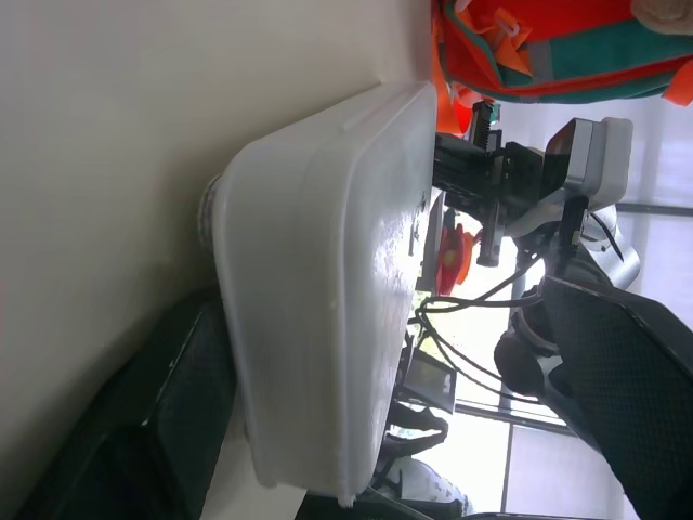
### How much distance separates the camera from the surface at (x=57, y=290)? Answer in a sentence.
From where the picture was taken, the surface at (x=57, y=290) is about 0.061m away.

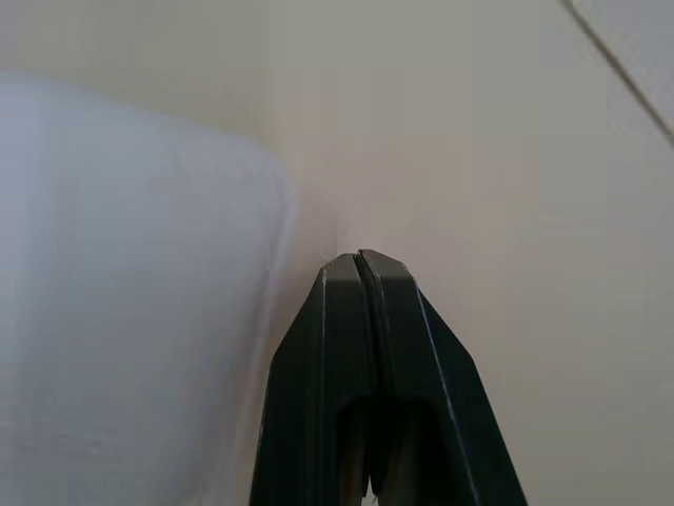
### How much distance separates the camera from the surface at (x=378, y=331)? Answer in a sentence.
From where the picture was taken, the surface at (x=378, y=331) is about 0.063m away.

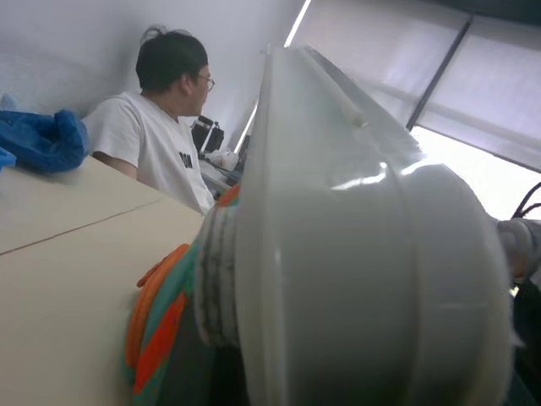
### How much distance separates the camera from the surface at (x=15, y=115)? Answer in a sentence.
From where the picture was taken, the surface at (x=15, y=115) is about 0.511m away.

